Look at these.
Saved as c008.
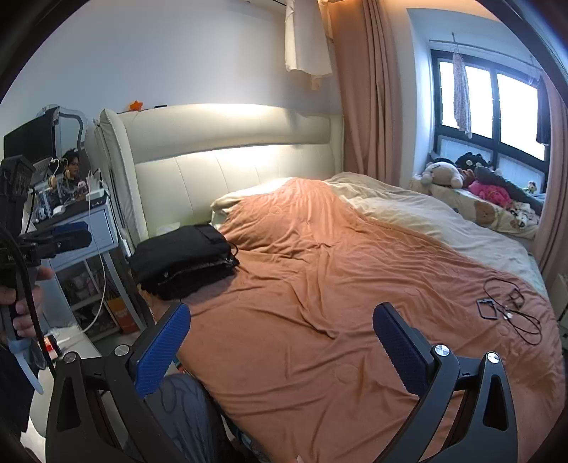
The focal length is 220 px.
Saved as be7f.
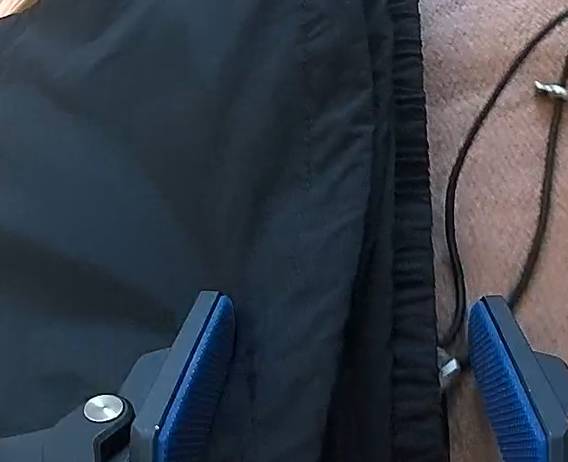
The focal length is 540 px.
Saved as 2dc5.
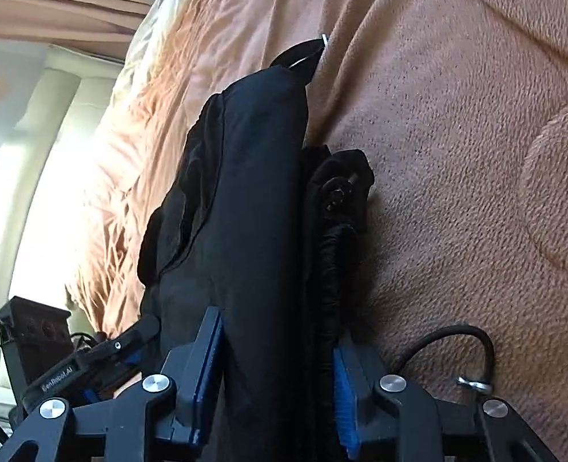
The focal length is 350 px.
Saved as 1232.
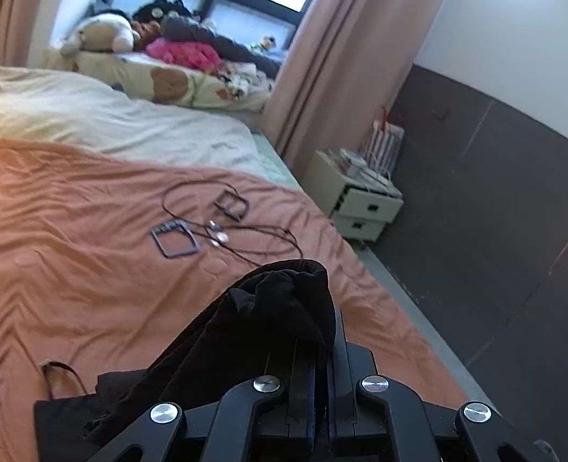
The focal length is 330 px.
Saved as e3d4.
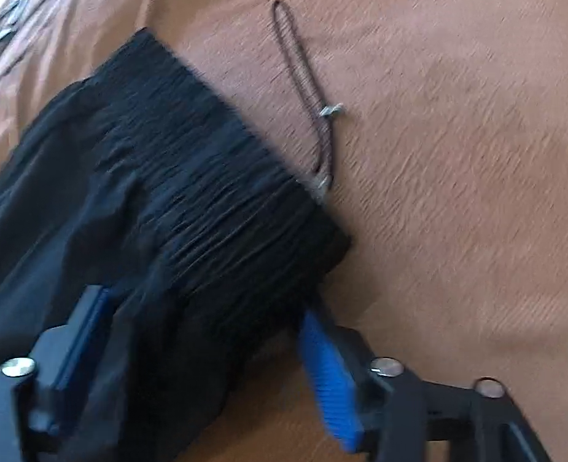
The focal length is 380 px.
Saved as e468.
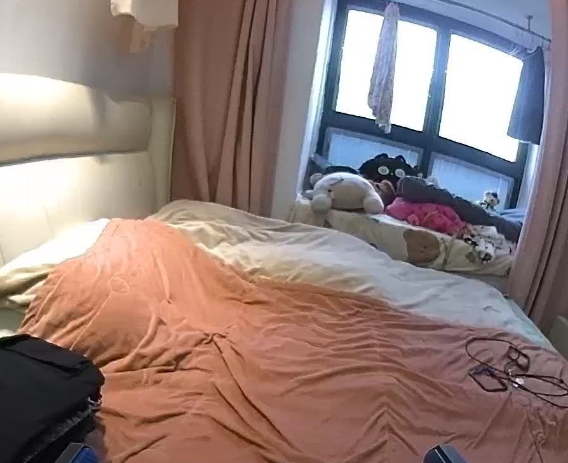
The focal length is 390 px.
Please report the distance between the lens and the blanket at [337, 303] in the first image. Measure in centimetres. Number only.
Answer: 52.2
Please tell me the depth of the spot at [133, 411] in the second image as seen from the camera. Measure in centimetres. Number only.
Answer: 8.7
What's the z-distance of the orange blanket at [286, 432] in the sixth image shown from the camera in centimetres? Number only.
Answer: 59.1
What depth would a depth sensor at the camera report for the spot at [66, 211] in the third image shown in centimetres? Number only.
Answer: 110.6
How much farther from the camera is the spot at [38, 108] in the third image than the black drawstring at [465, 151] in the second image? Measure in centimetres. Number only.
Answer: 100.7
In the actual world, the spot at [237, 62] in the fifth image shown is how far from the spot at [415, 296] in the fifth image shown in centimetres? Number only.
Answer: 15.8
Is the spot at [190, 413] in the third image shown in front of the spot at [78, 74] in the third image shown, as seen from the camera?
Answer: yes
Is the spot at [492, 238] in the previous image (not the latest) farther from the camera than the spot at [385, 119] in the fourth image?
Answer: no
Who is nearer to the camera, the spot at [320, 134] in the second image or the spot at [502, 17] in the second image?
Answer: spot at [320, 134] in the second image
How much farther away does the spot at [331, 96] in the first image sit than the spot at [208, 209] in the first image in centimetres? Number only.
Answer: 47.5
